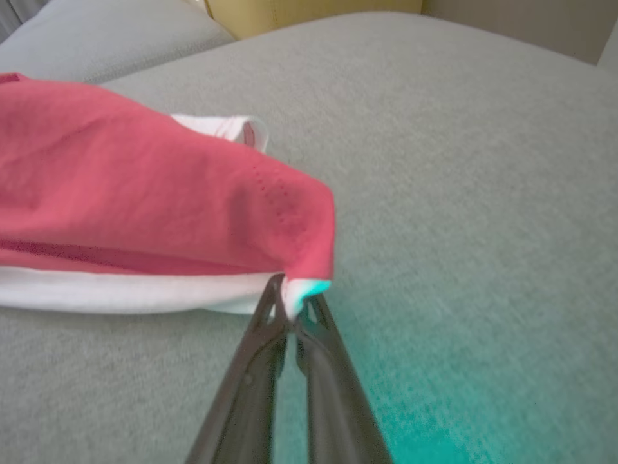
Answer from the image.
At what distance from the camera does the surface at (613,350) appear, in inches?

Estimated at 3.8 in.

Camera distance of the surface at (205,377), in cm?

9.7 cm, roughly.

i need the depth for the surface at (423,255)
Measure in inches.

4.9 in or so.

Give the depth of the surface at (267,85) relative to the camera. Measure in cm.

Roughly 23.4 cm from the viewpoint.

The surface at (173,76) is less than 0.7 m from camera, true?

Yep

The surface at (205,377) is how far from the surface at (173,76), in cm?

Just about 27.0 cm.

